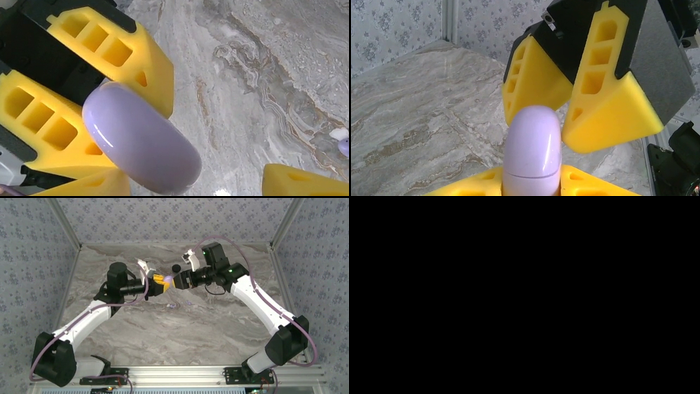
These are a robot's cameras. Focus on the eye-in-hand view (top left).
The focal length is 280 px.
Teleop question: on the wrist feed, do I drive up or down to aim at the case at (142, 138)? I'd say up.
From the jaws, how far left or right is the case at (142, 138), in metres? 0.017 metres left or so.
